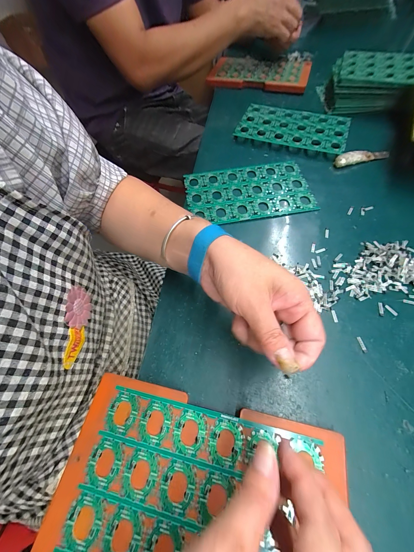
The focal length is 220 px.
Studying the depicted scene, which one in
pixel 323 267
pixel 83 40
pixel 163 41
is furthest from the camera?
pixel 163 41

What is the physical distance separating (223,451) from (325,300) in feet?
0.655

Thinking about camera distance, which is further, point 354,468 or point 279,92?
point 279,92

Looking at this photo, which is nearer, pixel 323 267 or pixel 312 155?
pixel 323 267

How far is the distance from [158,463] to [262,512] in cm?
11.4

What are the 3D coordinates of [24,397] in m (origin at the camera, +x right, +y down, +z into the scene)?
(-0.128, 0.085, 0.157)

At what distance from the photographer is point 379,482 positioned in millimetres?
196

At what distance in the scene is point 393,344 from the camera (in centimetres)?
25.0

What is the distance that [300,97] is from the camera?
22.31 inches

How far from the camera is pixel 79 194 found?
0.766 feet

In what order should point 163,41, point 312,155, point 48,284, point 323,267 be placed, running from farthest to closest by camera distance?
1. point 163,41
2. point 312,155
3. point 323,267
4. point 48,284

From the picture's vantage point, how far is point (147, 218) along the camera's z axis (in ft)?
0.836

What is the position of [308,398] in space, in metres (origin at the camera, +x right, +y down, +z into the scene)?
(0.104, 0.126, 0.230)

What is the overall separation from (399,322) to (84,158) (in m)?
0.392

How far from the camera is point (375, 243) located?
1.036ft

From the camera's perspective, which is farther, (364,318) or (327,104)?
(327,104)

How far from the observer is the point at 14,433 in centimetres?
15.7

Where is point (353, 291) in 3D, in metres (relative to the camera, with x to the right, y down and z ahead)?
(0.185, 0.020, 0.283)

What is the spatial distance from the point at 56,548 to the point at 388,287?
0.416 m

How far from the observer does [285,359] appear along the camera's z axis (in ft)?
0.521

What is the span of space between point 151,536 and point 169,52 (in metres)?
0.974

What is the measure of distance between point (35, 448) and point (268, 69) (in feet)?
2.913

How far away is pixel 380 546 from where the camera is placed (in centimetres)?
17.7
